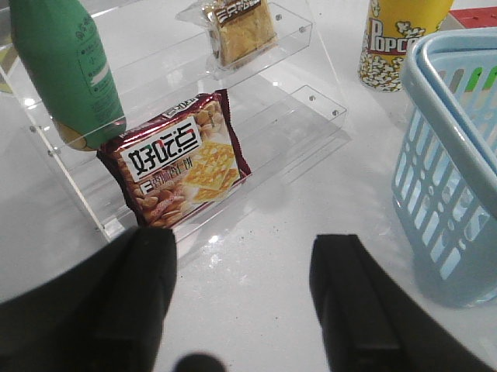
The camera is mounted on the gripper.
- If the lens is focused on the green plastic bottle at column 57, row 43, should I tell the photographer to turn the focus farther or nearer to sharpen the yellow popcorn cup?
- farther
- After an up-down flip of the picture, where would the green plastic bottle at column 57, row 43 sit relative to the yellow popcorn cup: left or right?
- left
- Suppose I rotate this shot 90° counterclockwise to make it portrait. Will the maroon-edged snack packet at column 178, row 163 sit lower or higher in the frame than the green plastic bottle at column 57, row 43?
- higher
- If a ripple spread out evenly in all directions from the camera, which object would it pass second, the yellow popcorn cup or the green plastic bottle at column 57, row 43?
- the yellow popcorn cup
- For a person standing where the camera is and facing the same way, which hand, right or left, is farther from the yellow popcorn cup?
- left
